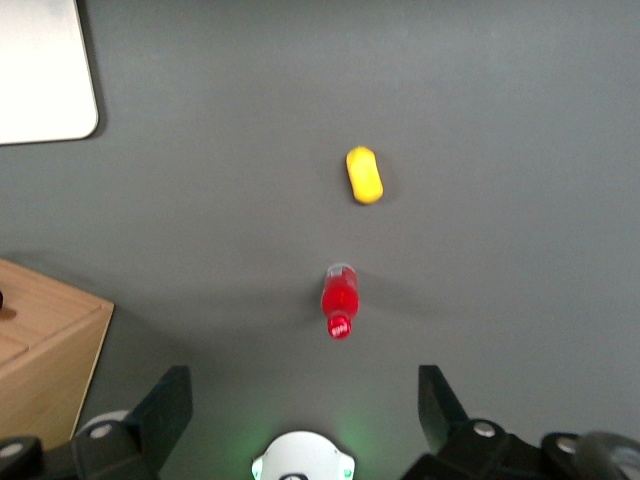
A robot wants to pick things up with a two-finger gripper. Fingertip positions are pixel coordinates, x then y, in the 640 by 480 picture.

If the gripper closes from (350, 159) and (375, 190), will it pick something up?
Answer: No

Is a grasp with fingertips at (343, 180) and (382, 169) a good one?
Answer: Yes

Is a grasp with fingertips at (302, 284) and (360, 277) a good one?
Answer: No

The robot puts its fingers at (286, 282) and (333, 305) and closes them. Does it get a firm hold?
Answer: No

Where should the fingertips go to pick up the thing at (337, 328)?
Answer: [[310, 315], [367, 312]]

